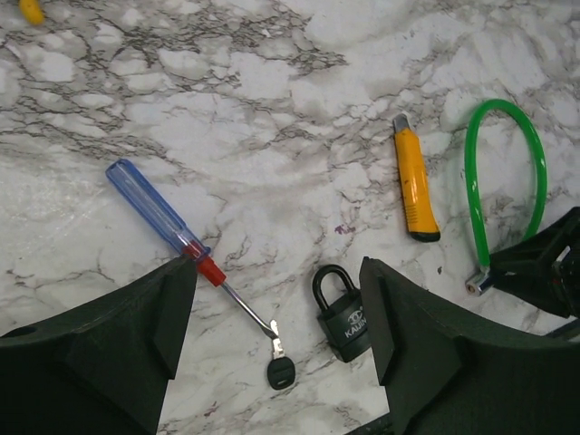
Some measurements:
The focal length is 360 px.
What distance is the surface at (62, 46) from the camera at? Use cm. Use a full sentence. Along the camera's viewing axis, the surface at (62, 46) is 25.1 centimeters out.
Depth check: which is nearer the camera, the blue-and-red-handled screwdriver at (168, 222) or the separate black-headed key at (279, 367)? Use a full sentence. Of the two, the blue-and-red-handled screwdriver at (168, 222) and the separate black-headed key at (279, 367), the one nearest the camera is the blue-and-red-handled screwdriver.
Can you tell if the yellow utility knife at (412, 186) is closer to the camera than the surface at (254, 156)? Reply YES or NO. NO
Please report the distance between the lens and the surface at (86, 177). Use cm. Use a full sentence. From the viewpoint of this photo, the surface at (86, 177) is 25.8 centimeters away.
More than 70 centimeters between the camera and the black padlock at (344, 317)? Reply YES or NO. NO
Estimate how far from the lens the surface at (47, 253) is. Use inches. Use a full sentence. The estimated depth of the surface at (47, 253) from the camera is 9.7 inches.
